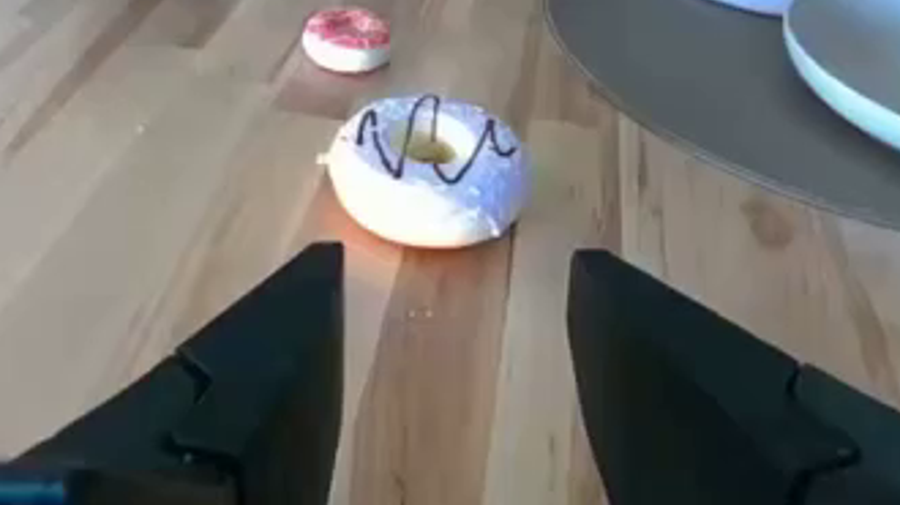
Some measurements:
Prompt: Fingertips: closer than 29 centimeters to the red-pink donut? Format: JSON
Response: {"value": false}

